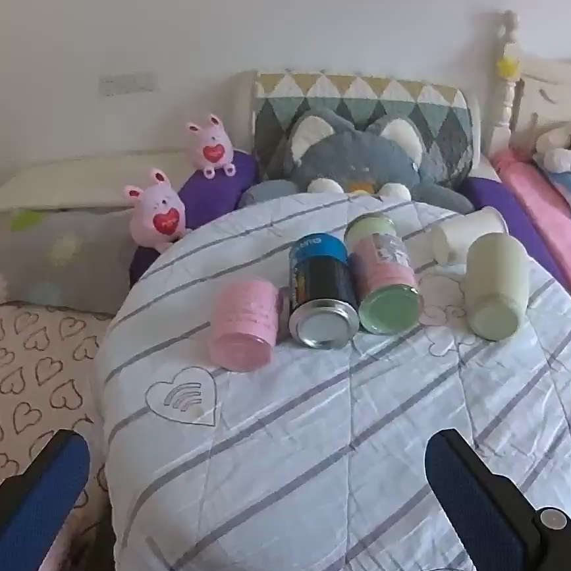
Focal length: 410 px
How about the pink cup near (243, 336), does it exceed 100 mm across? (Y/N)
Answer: N
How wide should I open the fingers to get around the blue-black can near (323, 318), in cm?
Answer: 5.8 cm
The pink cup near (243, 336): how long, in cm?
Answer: 8.4 cm
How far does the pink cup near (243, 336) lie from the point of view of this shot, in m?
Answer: 0.340 m
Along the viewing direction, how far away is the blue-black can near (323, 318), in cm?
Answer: 35.4 cm
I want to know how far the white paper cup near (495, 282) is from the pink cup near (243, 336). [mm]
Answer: 256 mm
